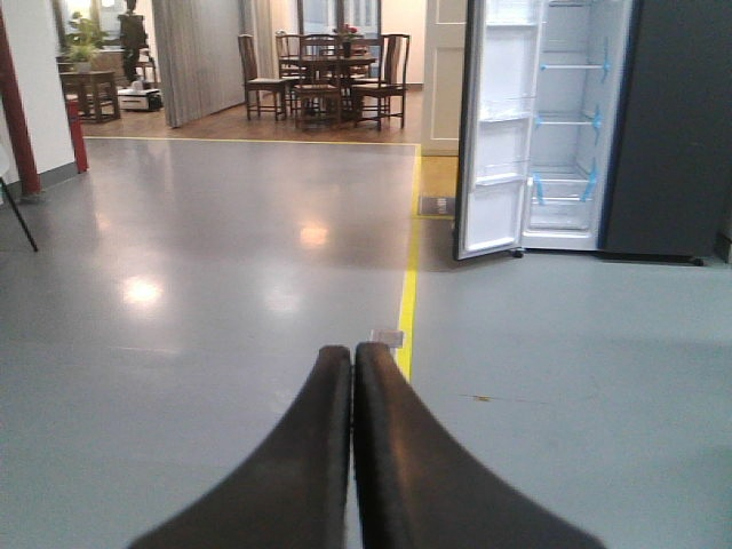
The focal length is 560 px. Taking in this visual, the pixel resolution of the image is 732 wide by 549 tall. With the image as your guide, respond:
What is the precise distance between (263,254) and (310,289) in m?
0.48

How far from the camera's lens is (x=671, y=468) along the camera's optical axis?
1.37 m

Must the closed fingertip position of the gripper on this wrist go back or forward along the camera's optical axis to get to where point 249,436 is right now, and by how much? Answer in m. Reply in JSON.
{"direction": "forward", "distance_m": 1.375}

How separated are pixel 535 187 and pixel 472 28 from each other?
0.83 metres

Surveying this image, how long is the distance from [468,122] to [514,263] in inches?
27.76

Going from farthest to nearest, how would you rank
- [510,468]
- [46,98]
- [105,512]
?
1. [46,98]
2. [510,468]
3. [105,512]

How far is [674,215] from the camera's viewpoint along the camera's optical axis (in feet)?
8.22

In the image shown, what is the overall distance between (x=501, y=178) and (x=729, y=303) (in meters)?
0.99

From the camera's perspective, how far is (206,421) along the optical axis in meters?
1.56

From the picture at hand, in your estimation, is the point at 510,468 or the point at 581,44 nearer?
the point at 510,468

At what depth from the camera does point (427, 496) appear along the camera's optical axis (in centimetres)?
6.7

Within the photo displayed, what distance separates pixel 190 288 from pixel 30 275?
30.04 inches

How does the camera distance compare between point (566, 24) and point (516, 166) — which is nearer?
point (516, 166)

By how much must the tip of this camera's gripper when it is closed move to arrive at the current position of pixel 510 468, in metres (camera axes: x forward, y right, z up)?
(1.254, 0.382, -0.498)

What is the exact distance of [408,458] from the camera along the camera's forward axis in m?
0.08

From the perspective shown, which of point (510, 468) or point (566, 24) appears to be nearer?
point (510, 468)

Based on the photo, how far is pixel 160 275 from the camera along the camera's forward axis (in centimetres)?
251.3

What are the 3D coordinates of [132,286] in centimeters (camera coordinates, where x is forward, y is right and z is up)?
(240.8, -93.6, -15.3)

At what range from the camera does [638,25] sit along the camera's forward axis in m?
2.28

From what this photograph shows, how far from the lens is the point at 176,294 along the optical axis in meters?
2.33

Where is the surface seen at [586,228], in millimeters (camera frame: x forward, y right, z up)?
(2706, 1114, 106)

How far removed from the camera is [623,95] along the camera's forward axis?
7.856ft

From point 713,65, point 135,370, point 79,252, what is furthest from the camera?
point 79,252

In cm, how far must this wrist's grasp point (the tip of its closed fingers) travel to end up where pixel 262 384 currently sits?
165.9

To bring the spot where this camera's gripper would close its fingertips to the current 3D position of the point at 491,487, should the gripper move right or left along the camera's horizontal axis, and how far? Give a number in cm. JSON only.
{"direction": "right", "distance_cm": 1.7}

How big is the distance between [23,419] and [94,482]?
1.271 feet

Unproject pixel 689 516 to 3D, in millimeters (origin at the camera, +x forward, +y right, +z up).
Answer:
(1231, 732, -579)
